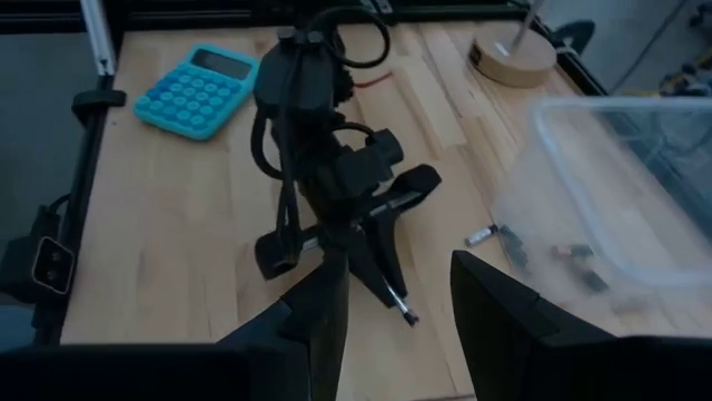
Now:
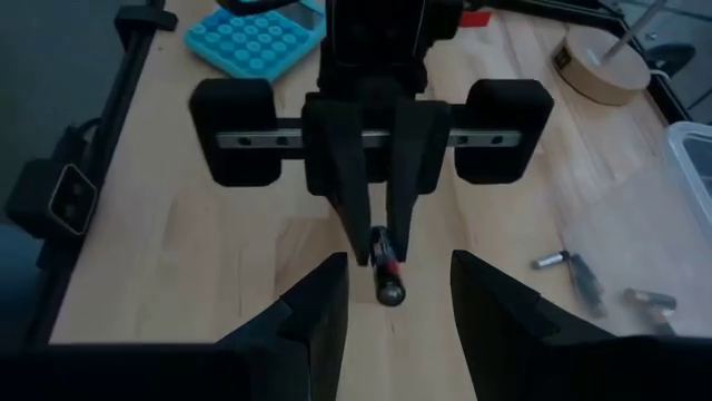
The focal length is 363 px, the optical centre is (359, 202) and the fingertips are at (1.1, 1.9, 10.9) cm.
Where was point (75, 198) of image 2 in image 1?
[55, 264]
